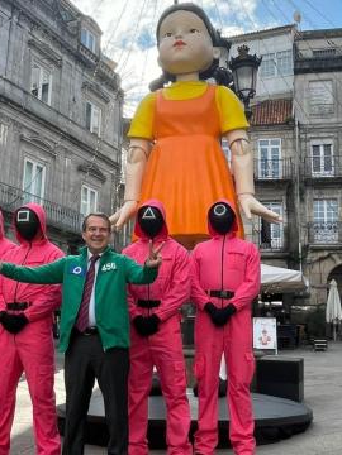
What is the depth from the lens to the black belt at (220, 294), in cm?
408.6
